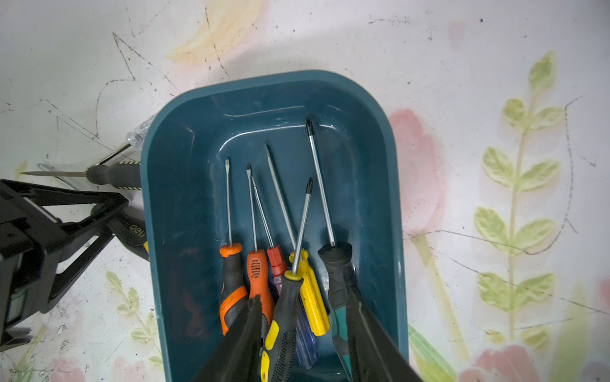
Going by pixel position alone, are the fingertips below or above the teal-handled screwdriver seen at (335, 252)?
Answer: In the image, the fingertips are below the teal-handled screwdriver seen at (335, 252).
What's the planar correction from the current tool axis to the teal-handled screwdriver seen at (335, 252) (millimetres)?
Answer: Move 25 mm right and 31 mm down.
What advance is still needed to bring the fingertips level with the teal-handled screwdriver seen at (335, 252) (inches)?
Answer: It's 2.7 in.
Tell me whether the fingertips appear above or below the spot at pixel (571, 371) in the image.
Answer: The fingertips appear above the spot at pixel (571, 371) in the image.
